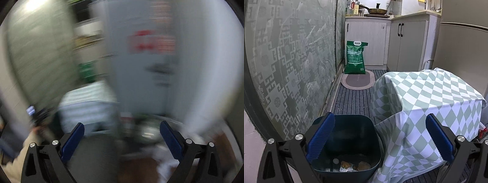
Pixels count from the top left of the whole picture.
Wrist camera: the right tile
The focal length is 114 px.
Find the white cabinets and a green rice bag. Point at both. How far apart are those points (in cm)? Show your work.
White cabinets: pixel (392, 40), depth ≈ 130.4 cm
Green rice bag: pixel (355, 58), depth ≈ 136.8 cm
Offset across the image ≈ 49.4 cm
Depth offset = 136.8 − 130.4 = 6.4 cm
Distance = √(offset across the image² + depth offset²) = √(49.4² + 6.4²) = 49.8 cm
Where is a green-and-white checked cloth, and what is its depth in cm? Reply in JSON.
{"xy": [426, 92], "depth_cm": 27.6}
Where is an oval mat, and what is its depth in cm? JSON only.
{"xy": [358, 80], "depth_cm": 127.2}
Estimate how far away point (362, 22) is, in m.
1.284
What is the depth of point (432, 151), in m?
0.204
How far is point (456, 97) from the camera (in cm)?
24.0
